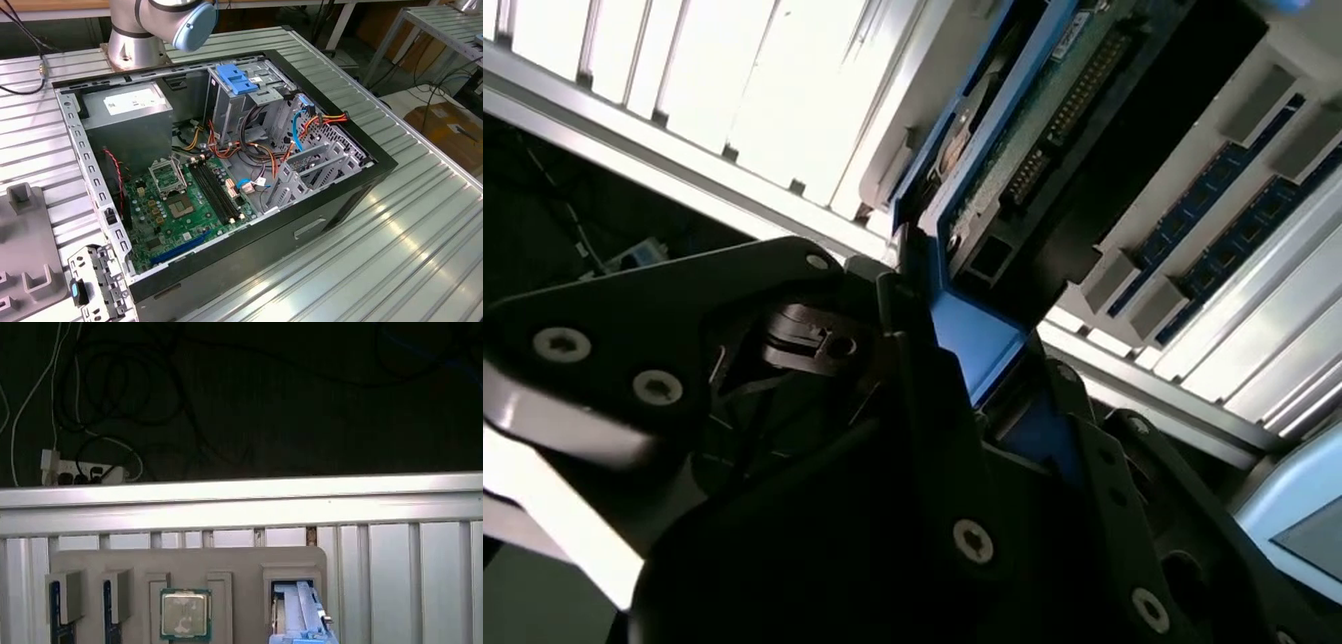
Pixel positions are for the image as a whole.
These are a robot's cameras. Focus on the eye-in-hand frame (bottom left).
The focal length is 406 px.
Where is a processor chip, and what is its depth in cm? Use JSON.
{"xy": [186, 613], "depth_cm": 29.2}
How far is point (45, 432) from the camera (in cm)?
114.9
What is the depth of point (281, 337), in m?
1.145
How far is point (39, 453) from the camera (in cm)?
114.9
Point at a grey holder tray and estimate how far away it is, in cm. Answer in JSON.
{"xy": [242, 565], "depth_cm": 30.3}
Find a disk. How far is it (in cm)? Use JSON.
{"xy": [301, 621], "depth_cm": 17.7}
